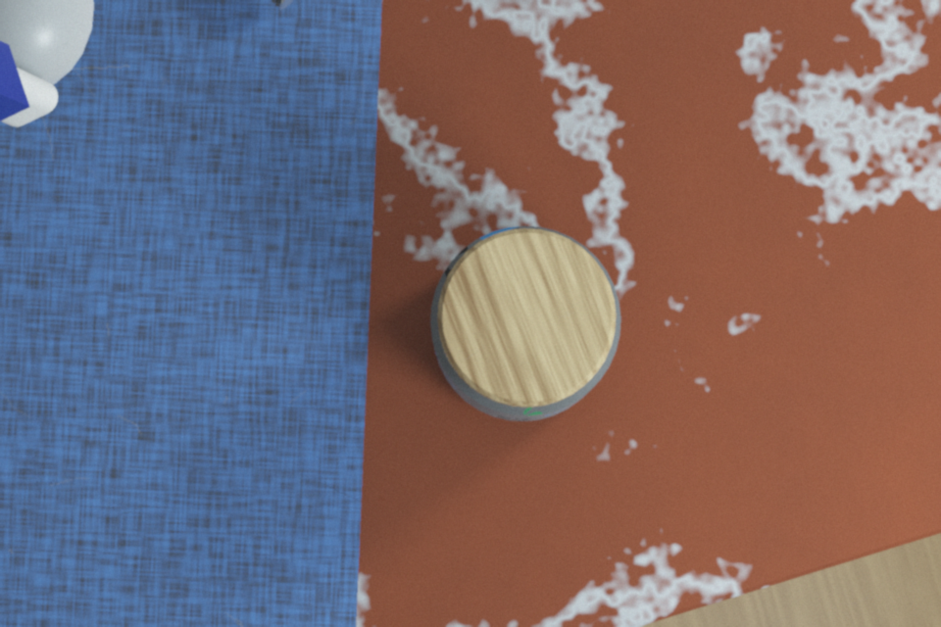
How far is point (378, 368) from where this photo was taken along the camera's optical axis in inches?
41.37

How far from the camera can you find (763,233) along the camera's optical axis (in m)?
1.056

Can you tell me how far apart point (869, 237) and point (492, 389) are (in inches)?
8.30

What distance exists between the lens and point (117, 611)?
3.416ft

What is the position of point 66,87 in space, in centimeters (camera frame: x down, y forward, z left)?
(-10.3, 106.0, 18.4)

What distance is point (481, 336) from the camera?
3.130 feet

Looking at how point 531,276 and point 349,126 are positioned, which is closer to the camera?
point 531,276

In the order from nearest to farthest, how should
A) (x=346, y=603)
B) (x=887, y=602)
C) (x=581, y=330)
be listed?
(x=581, y=330), (x=346, y=603), (x=887, y=602)

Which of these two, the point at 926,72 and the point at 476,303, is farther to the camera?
the point at 926,72

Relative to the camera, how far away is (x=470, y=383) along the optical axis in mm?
954

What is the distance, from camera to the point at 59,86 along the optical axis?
106.0 centimetres

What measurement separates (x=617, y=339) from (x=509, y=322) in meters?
0.050

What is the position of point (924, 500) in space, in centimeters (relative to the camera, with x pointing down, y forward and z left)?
(8.4, 104.6, -20.4)

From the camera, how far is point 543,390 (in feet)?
3.124

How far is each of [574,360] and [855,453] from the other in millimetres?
167

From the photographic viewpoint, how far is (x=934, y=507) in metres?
1.046

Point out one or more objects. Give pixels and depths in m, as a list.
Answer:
- jar (524, 322): 0.954 m
